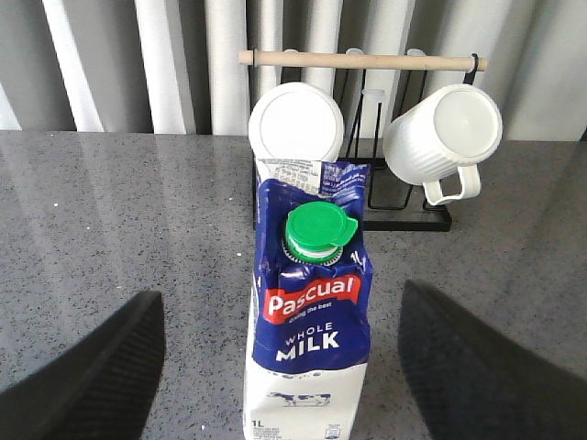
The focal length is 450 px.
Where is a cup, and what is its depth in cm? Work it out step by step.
Pixel: (451, 132)
Edge pixels: (402, 180), (499, 113)
Apparent size = sqrt((499 - 402)^2 + (180 - 113)^2) = 118 px
Physical size ≈ 11.2 cm
Distance from the camera = focal length * physical size / apparent size = 450 * 11.2 / 118 = 42.7 cm
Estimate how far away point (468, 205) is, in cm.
55.2
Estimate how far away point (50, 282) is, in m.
0.422
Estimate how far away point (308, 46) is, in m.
0.567
